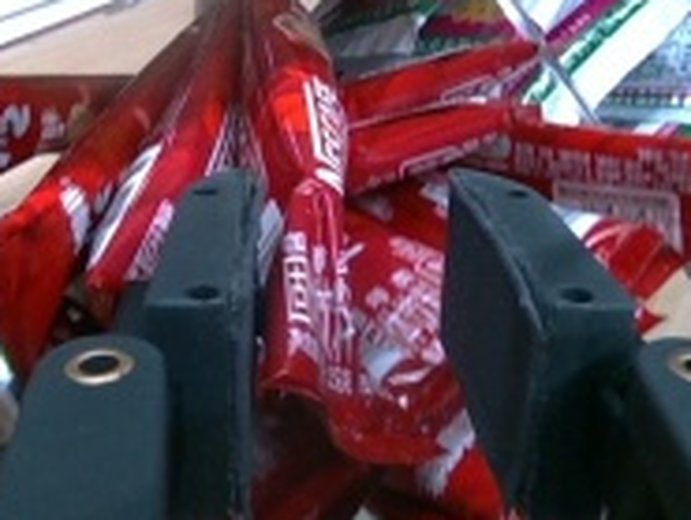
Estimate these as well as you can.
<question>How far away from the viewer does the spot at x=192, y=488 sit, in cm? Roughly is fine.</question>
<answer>Maybe 7 centimeters.</answer>
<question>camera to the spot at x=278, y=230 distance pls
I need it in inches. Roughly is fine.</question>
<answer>That's 4 inches.</answer>
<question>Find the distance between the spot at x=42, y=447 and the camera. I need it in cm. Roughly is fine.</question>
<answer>Maybe 6 centimeters.</answer>
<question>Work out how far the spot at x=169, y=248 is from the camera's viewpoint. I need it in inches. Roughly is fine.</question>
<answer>Maybe 3 inches.</answer>
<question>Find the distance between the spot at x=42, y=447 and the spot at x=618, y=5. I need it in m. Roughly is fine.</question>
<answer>Best guess: 0.19 meters.</answer>
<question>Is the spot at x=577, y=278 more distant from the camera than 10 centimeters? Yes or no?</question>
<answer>no</answer>
